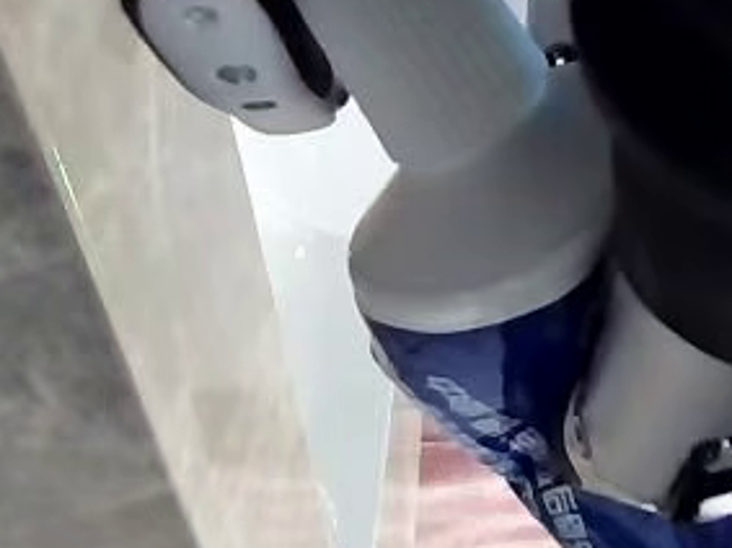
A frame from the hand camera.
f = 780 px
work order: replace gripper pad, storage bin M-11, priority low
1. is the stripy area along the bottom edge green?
no, it's pink
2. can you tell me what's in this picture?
a close-up of a blue container with a whitish top and pale lettering, next to white and black gripper parts, with beige, grey and pink areas behind.
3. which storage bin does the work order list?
bin M-11
4. If you measured straight from the white cap at 441,55 to the spot at pixel 409,233 with a ruler, what would you get? Answer in centimeters. A rough figure will do.
Straight-line distance, the white cap at 441,55 to the spot at pixel 409,233: 2 cm.
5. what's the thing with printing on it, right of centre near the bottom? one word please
bottle
